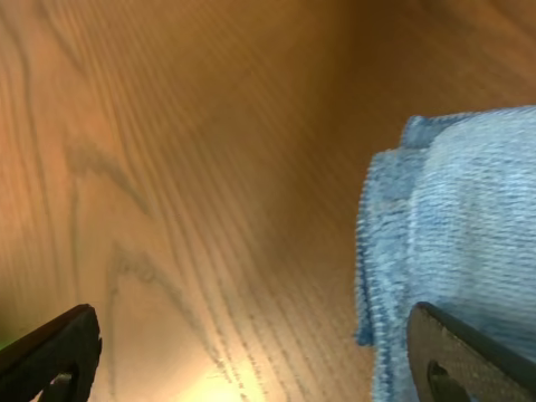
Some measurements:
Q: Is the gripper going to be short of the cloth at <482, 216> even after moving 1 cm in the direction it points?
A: Yes.
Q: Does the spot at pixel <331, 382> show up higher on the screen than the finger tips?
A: No.
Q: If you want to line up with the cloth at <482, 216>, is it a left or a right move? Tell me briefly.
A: Relative to the end effector, the cloth at <482, 216> falls on the right.
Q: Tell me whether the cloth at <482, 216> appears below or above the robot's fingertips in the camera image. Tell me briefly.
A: The cloth at <482, 216> appears above the robot's fingertips in the camera image.
